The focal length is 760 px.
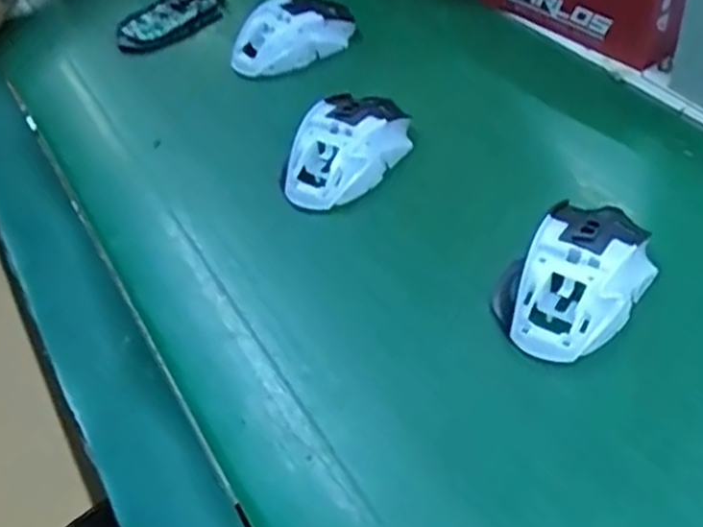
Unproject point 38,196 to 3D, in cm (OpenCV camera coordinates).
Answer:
(-21.1, -4.5, 51.6)

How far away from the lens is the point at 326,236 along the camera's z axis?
0.492 meters

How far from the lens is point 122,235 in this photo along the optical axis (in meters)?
0.512

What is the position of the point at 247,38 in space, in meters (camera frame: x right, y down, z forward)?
(-0.086, -0.185, 0.627)

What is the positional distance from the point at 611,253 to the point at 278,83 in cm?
32.3

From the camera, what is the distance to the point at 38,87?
0.651 metres

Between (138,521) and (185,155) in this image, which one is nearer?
(138,521)

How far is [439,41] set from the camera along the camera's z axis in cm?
64.6

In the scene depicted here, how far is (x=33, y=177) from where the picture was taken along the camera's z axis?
53.5cm

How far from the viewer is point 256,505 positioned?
1.207 feet

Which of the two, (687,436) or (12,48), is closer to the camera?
(687,436)

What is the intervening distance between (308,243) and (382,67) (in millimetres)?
199

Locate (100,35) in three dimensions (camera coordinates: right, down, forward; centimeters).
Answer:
(-23.1, -20.9, 70.2)

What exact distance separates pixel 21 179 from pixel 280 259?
0.197 meters

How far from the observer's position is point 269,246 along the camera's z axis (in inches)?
19.23

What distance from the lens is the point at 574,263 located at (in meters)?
0.409

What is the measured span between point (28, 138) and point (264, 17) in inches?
8.21

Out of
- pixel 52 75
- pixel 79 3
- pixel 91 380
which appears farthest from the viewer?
pixel 79 3

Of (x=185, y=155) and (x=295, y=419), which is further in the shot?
(x=185, y=155)

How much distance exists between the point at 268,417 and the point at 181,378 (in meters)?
0.059

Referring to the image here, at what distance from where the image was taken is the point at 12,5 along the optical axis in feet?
2.329

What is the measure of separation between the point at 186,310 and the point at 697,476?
0.951 feet

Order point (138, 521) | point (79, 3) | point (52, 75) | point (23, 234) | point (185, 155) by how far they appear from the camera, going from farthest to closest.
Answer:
point (79, 3), point (52, 75), point (185, 155), point (23, 234), point (138, 521)
